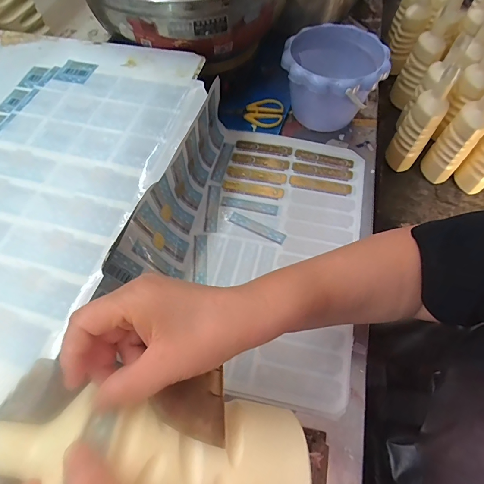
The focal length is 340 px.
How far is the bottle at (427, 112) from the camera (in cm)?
77.5
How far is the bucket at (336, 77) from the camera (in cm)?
55.4
